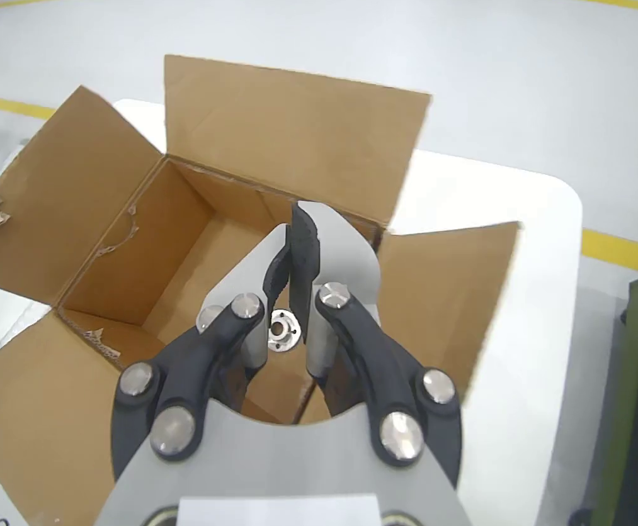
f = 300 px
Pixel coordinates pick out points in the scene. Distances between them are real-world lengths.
The direct distance between the spot at pixel x=19, y=283 and the spot at pixel x=596, y=41 works out to two hundred twenty-five centimetres.
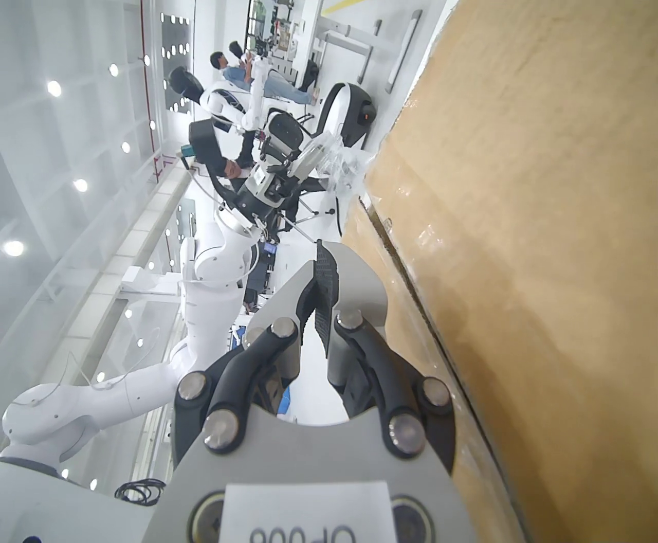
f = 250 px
The direct distance between the box @ x=515, y=204 and the glossy tape @ x=428, y=237 works out to four centimetres.
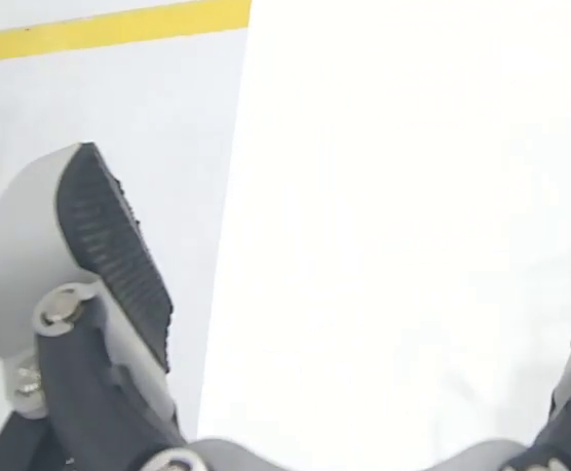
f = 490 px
The direct distance between the spot at pixel x=7, y=443 and the spot at pixel x=16, y=27 works out to one hundred sixty-five centimetres.
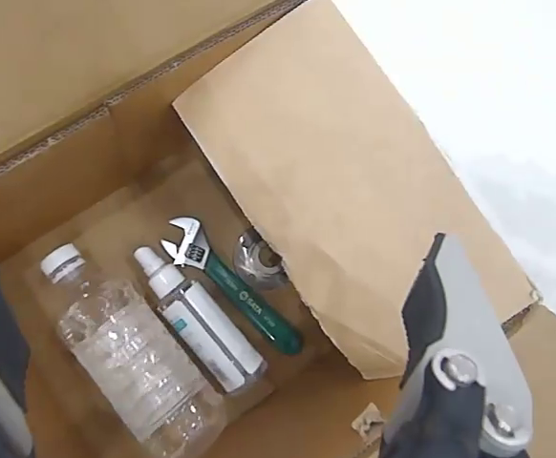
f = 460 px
The direct distance between the spot at pixel x=2, y=220 and the wrench @ x=243, y=304 works out to nineteen centimetres.
